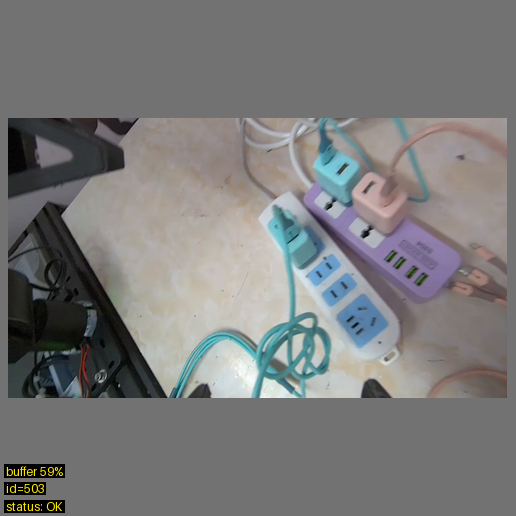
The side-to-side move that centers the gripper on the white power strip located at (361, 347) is seven centimetres right.
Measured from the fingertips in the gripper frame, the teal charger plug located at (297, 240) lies one centimetre right, zero centimetres up and thirteen centimetres forward.
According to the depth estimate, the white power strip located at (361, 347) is twenty-one centimetres from the camera.
